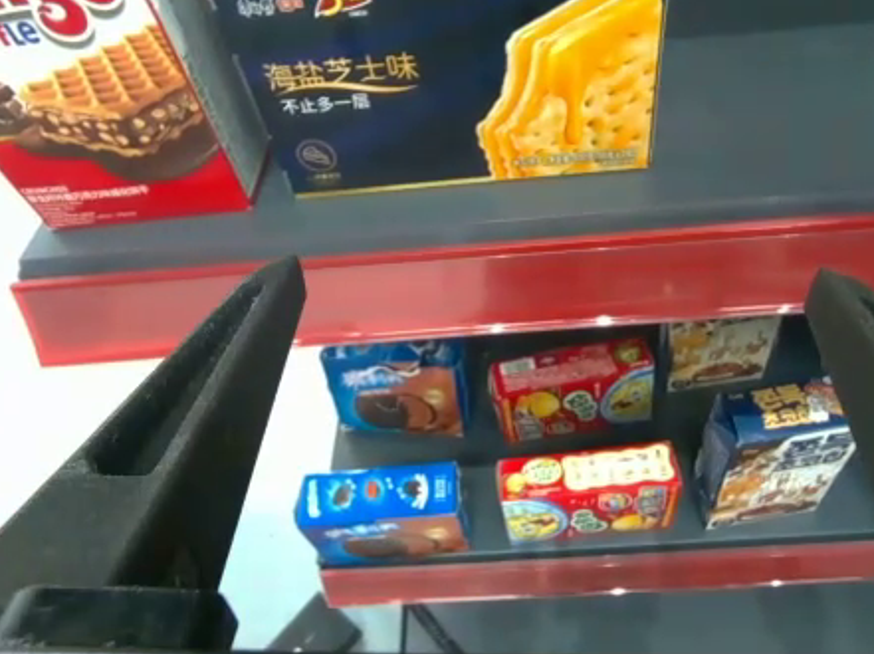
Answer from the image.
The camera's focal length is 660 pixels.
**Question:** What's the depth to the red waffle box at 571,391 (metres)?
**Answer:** 0.572

